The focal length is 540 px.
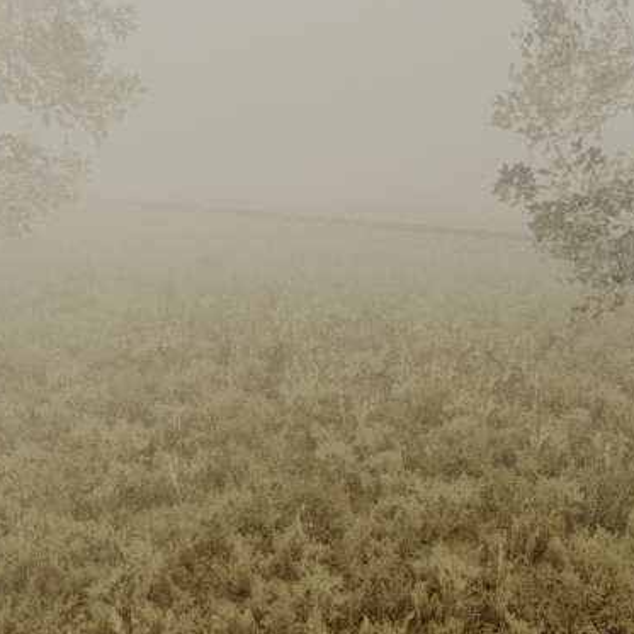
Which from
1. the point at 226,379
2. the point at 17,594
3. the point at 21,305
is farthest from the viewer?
the point at 21,305

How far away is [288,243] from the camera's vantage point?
2174cm

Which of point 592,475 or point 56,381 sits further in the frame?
point 56,381

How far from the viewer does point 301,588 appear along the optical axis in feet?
14.6

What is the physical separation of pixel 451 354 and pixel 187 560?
5798mm

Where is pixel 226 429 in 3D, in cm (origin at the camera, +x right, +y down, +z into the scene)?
(-102, 130, 665)

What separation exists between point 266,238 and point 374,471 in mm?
15896

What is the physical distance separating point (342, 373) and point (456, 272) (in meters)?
10.0

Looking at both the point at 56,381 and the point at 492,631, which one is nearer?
the point at 492,631

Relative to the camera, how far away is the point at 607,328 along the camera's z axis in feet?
37.5

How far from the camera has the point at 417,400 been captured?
25.8ft

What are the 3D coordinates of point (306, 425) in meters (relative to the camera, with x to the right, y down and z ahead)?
(-0.10, 1.48, 7.61)

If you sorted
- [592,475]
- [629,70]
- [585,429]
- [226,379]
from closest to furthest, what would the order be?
[592,475], [585,429], [226,379], [629,70]

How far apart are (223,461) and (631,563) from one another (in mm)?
4293

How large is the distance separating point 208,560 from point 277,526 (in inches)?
28.0

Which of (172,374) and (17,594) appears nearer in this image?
(17,594)

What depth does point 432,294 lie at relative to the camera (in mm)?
14976

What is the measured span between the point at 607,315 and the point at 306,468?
984 centimetres

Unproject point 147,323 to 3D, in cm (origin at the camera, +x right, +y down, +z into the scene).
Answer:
(-335, 11, 1150)

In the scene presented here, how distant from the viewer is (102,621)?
4397 mm

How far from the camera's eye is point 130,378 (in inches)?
304

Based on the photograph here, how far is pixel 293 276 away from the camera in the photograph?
1656cm

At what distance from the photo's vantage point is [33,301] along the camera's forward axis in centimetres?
1283
